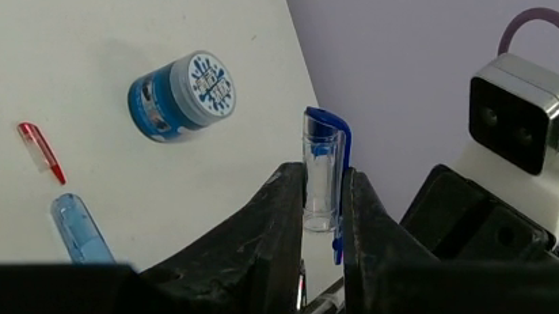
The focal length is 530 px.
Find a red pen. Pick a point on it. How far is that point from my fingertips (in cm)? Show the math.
Where the fingertips would meet: at (321, 180), depth ≈ 14.9 cm
Red pen: at (40, 150), depth ≈ 37.5 cm
Ahead = object depth - fingertip depth = 37.5 - 14.9 = 22.6 cm
Right of the fingertips ≈ -20.9 cm
Down from the fingertips ≈ 0.4 cm
Straight-line distance = √(ahead² + right² + down²) = √(22.6² + (-20.9)² + 0.4²) = 30.8 cm
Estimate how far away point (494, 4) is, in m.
0.731
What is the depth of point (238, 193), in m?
0.560
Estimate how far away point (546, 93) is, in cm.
22.0
